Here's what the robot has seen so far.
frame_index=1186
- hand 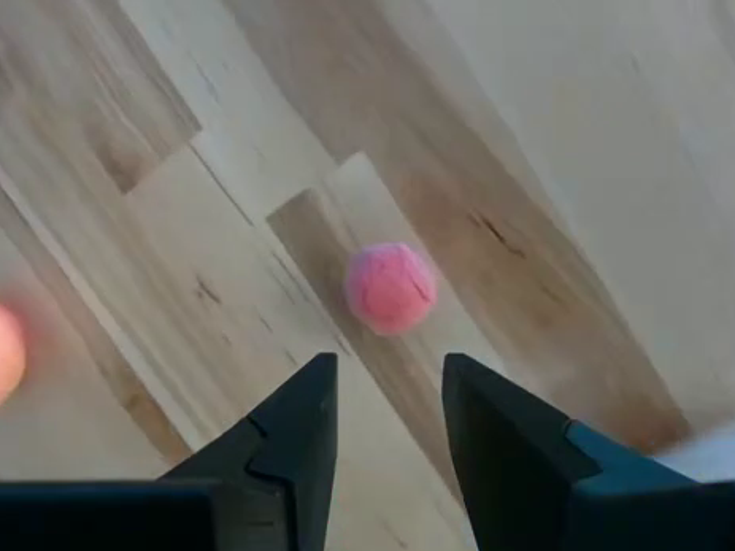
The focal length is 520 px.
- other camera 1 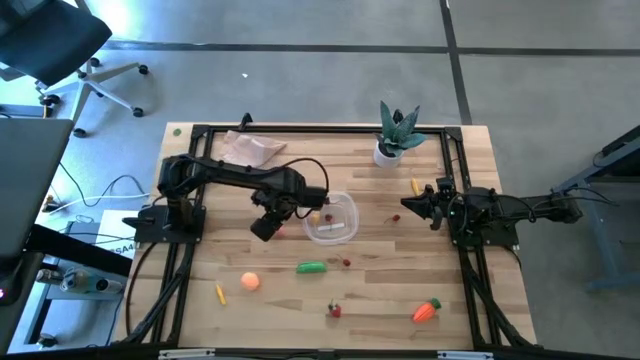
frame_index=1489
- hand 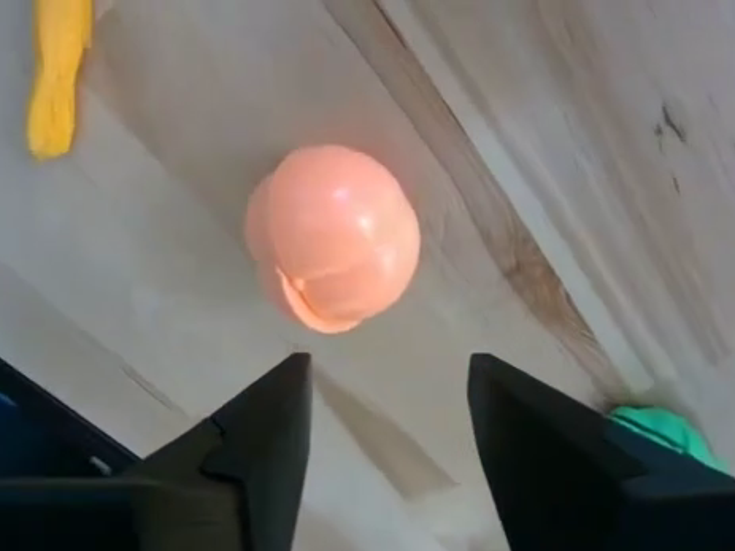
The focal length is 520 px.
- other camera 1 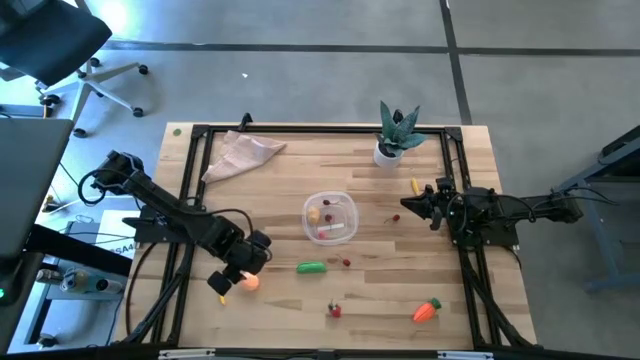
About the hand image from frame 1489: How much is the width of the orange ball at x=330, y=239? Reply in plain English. A grasp on the orange ball at x=330, y=239 requires a jaw opening of about 0.048 m.
